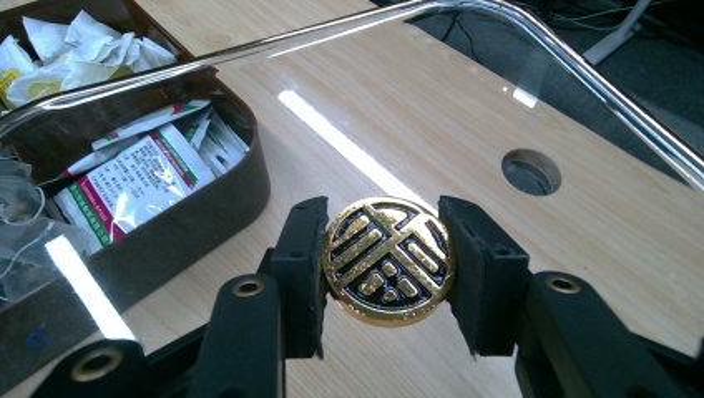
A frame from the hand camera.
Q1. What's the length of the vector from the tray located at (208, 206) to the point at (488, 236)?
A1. About 18.0 centimetres.

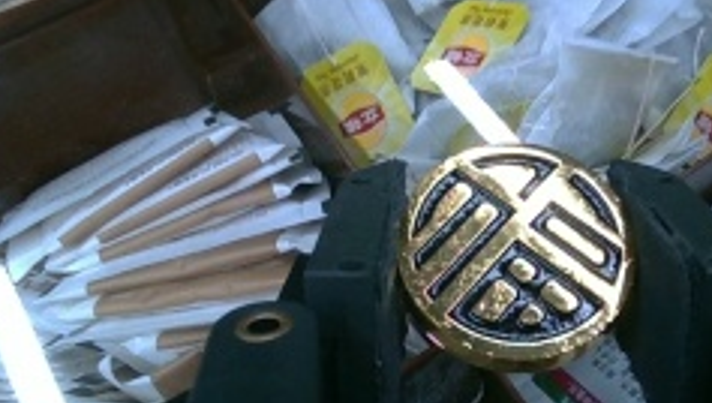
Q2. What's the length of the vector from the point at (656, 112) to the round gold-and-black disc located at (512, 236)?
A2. About 9.9 centimetres.

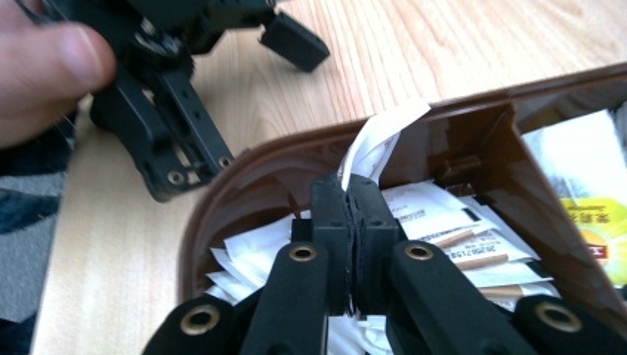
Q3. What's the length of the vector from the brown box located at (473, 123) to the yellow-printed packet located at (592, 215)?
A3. About 5.2 centimetres.

